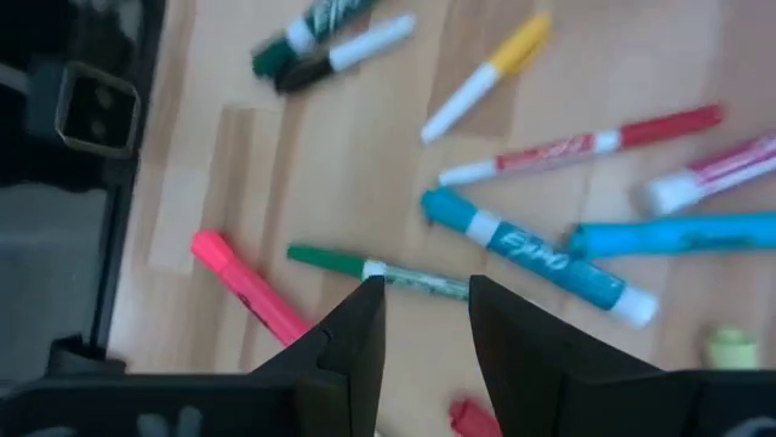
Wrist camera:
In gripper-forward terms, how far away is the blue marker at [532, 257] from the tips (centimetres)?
7.8 cm
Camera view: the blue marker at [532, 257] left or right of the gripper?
right
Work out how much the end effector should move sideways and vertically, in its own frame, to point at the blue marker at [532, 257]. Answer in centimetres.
5.9 cm to the right and 2.9 cm down
